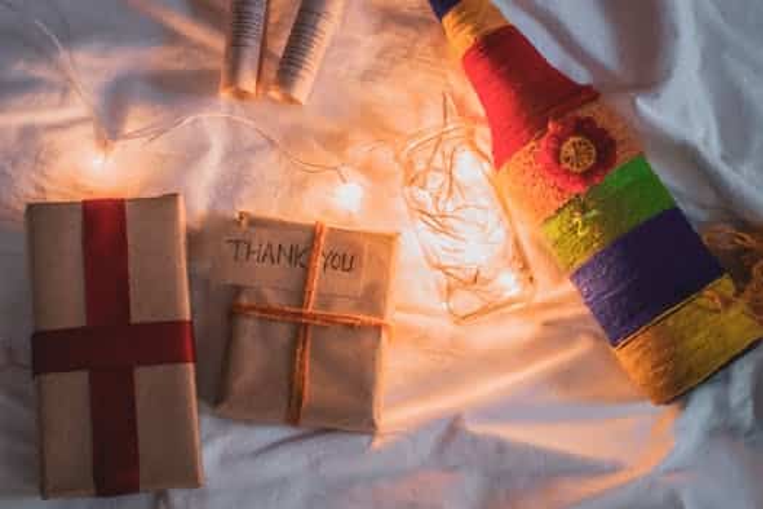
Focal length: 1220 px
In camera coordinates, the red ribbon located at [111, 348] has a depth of 71 cm.
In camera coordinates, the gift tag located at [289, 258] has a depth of 73 cm.
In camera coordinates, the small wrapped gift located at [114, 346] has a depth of 71 cm.
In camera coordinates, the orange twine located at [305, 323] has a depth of 73 cm.
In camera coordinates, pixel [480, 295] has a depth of 76 cm.
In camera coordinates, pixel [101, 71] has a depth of 78 cm.
